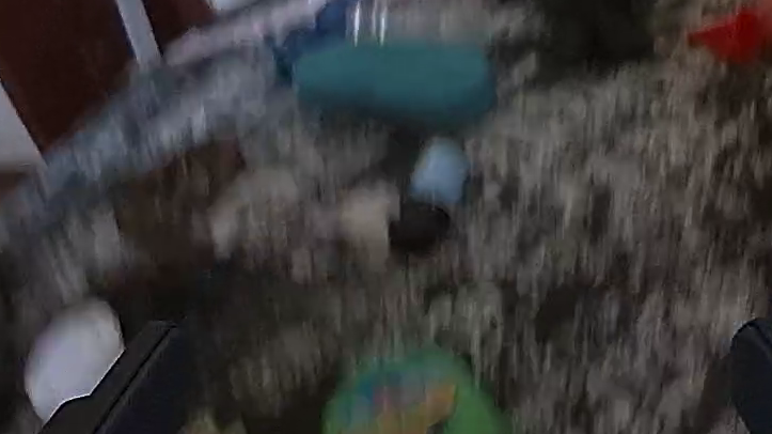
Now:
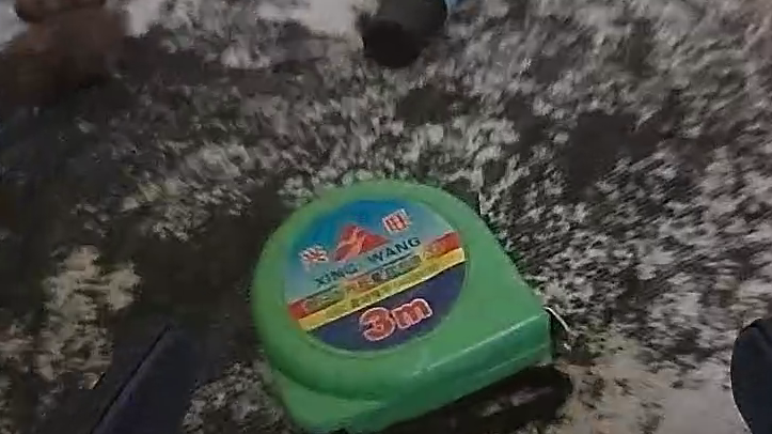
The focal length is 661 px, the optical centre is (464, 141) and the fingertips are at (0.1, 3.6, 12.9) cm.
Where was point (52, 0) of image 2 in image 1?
[149, 223]
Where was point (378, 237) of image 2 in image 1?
[400, 393]
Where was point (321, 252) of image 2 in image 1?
[364, 406]
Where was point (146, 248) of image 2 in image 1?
[251, 420]
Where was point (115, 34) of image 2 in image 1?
[208, 258]
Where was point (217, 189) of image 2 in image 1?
[297, 378]
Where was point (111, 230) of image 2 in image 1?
[224, 406]
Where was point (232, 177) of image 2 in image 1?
[307, 367]
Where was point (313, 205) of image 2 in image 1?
[360, 377]
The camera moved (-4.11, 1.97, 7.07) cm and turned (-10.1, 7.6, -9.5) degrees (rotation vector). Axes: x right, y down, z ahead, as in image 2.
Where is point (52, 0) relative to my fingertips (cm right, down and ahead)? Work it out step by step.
Match in image 1: (149, 223)
Lens distortion: too large to triangulate
Estimated depth ≈ 27.0 cm
Right of the camera ≈ -19.9 cm
Down from the camera ≈ -6.8 cm
Offset = (right, down, depth) − fingertips = (-19.9, -6.8, 27.0) − (0.1, 3.6, 12.9) = (-20.0, -10.4, 14.1) cm
Between the fingers? no
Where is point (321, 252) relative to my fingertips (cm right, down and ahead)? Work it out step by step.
Match in image 1: (364, 406)
Lens distortion: too large to triangulate
Estimated depth ≈ 13.4 cm
Right of the camera = (x − centre x) × depth / focal length = (321 − 464) × 13.4 / 661 = -2.9 cm
Down from the camera = (y − centre y) × depth / focal length = (252 − 141) × 13.4 / 661 = 2.3 cm
Offset = (right, down, depth) − fingertips = (-2.9, 2.3, 13.4) − (0.1, 3.6, 12.9) = (-3.0, -1.3, 0.5) cm
Between the fingers? maybe
